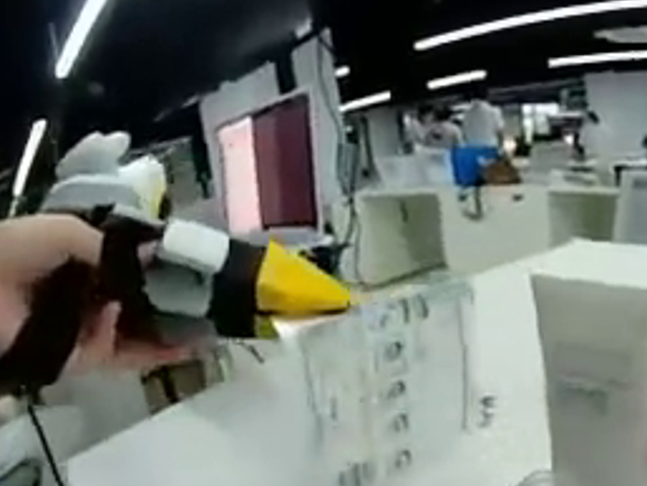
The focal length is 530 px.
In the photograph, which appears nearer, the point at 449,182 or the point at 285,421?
the point at 285,421

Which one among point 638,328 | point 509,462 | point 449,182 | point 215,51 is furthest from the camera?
point 449,182

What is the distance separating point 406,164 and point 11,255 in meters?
3.59

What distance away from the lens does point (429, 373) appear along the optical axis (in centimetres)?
29.8

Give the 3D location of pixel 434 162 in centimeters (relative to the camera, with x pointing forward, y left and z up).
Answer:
(345.1, -70.0, 54.9)

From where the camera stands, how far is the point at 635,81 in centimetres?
486.6

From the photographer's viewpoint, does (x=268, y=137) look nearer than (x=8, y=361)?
No

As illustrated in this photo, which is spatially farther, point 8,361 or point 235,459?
point 235,459

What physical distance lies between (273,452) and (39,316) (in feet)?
1.00

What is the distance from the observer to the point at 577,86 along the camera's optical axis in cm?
515.9

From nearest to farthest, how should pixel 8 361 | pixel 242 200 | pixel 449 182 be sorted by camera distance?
pixel 8 361
pixel 242 200
pixel 449 182

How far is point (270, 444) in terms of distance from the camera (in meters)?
0.49

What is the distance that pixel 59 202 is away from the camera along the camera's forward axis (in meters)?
0.27

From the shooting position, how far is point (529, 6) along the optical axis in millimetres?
4577

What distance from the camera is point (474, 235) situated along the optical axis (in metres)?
3.03

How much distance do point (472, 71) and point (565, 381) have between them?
5.79 metres

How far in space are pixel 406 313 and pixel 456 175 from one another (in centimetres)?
304.8

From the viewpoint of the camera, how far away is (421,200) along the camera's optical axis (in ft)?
11.80

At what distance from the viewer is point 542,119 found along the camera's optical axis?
5.32 m

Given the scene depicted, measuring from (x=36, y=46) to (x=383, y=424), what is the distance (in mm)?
4148

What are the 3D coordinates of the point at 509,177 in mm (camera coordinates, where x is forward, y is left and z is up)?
(2983, -1053, 421)

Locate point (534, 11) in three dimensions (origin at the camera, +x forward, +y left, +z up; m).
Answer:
(4.633, -1.868, 2.422)

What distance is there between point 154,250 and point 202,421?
39.7cm
